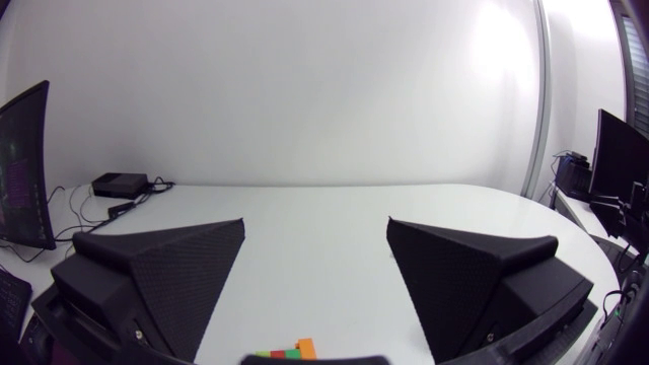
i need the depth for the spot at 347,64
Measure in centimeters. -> 69.4 cm
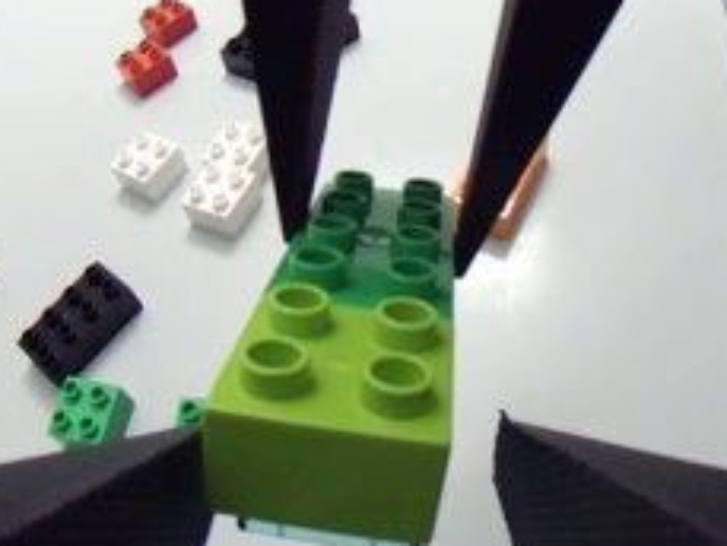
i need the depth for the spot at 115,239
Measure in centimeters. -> 39.8 cm
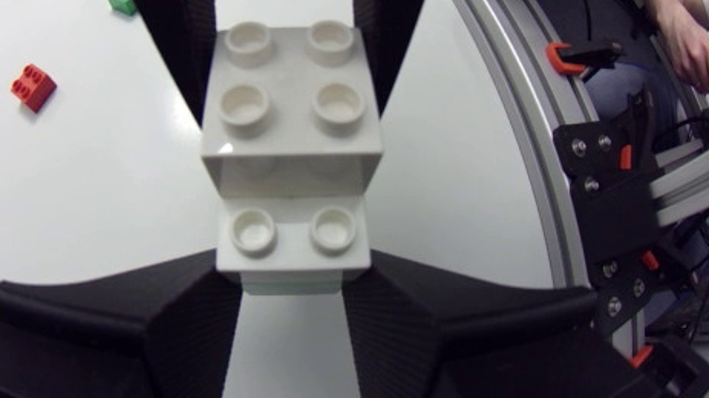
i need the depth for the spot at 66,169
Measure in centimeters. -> 18.5 cm
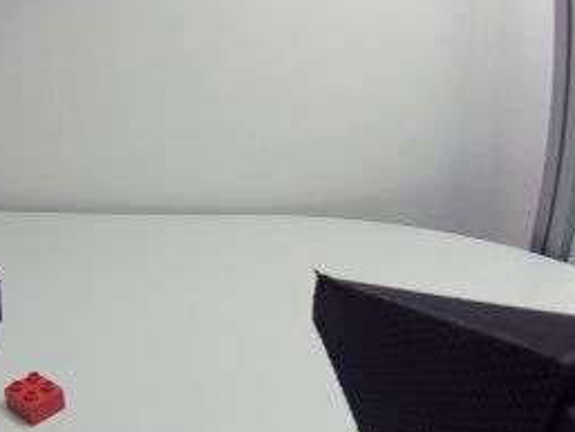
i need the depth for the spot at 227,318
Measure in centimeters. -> 48.5 cm
